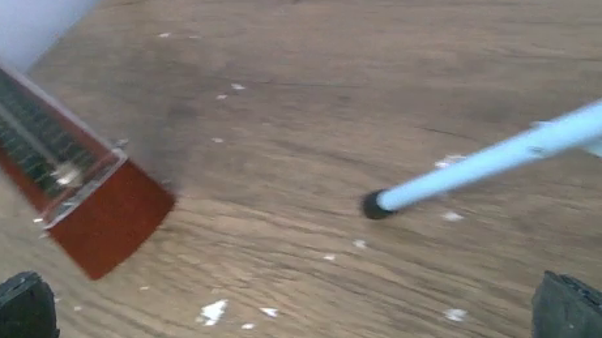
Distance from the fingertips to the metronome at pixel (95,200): 33 centimeters.
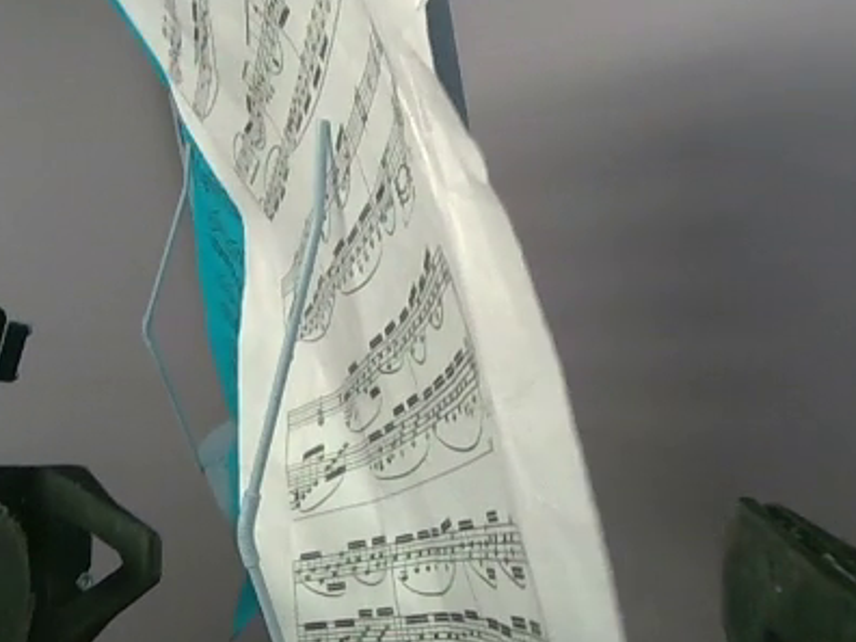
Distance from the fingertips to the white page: 9 centimeters.
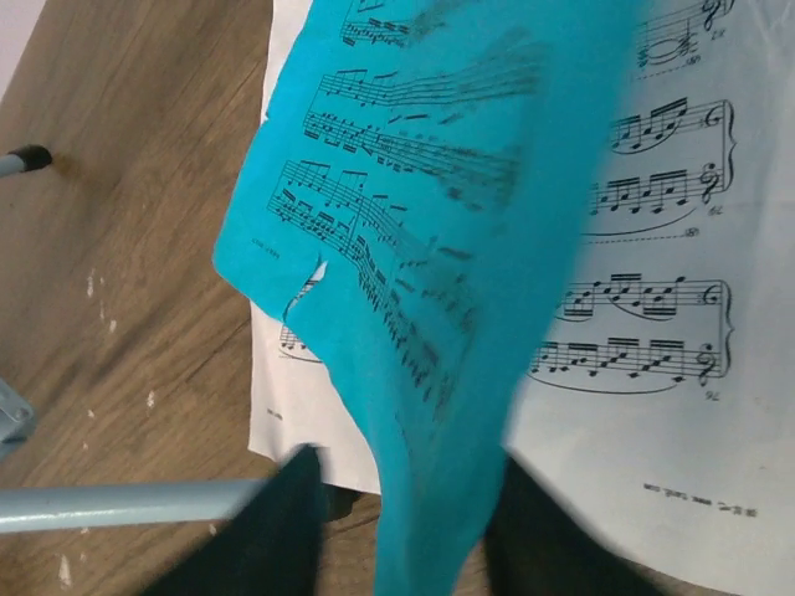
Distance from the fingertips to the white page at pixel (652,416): 8 centimeters.
